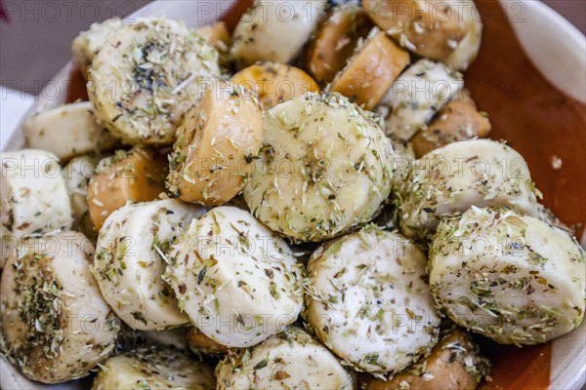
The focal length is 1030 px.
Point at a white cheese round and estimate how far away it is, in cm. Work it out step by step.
Pixel: (508, 275)
Edges: (432, 244), (582, 306)
Apparent size = √((582 − 432)² + (306 − 244)²) = 162 px
True size ≈ 4.9 cm
Depth = focal length × true size / apparent size = 1030 × 4.9 / 162 = 31.2 cm
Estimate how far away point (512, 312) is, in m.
0.32
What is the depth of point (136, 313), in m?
0.32
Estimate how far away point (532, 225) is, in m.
0.31
